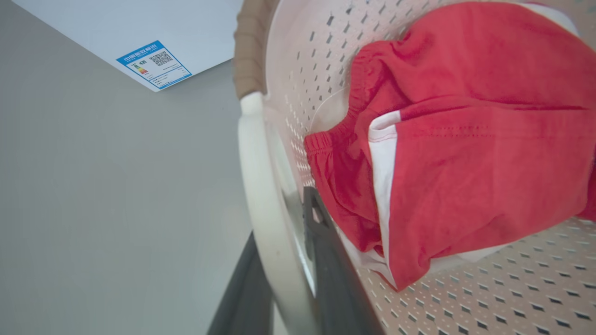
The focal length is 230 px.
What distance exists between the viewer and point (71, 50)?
430 millimetres

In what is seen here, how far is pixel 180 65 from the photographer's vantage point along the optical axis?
0.375 metres

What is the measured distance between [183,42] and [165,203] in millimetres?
278

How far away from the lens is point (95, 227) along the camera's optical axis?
409mm

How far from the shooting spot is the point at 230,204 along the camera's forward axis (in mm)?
411

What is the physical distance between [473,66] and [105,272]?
61.2cm

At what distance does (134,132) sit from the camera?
42.1 centimetres

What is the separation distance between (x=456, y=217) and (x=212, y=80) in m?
0.429

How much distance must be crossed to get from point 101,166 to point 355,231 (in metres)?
0.486

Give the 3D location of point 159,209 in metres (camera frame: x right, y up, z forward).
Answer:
(-0.255, -0.091, 0.411)

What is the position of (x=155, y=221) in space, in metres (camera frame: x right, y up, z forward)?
(-0.262, -0.113, 0.410)

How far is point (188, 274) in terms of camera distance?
0.403 m

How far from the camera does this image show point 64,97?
0.425 m

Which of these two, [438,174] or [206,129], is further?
[206,129]

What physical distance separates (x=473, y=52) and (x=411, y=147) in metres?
0.087

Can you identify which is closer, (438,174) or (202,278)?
(438,174)

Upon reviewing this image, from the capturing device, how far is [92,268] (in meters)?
0.403

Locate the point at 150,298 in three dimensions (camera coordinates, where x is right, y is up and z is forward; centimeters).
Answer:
(-26.9, -25.5, 40.0)

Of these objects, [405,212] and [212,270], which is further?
[212,270]

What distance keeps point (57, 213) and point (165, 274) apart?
247mm

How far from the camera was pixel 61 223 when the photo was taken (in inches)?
16.11
